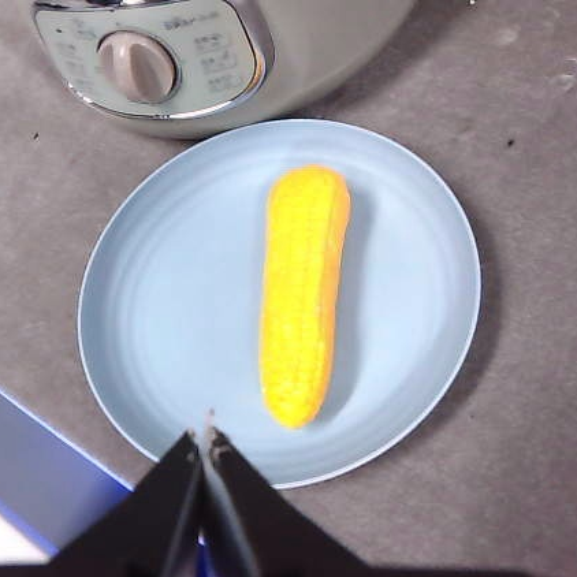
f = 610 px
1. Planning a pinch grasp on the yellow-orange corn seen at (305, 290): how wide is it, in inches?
That'd be about 1.4 inches.
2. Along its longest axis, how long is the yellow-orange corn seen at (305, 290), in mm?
It's about 131 millimetres long.
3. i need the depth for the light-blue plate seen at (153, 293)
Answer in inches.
I'd estimate 13.7 inches.
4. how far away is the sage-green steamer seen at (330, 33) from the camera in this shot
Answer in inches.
I'd say 12.1 inches.
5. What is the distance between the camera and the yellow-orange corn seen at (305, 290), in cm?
About 28.8 centimetres from the camera.
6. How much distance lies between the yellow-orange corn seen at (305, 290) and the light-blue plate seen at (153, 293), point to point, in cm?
~9.8 centimetres
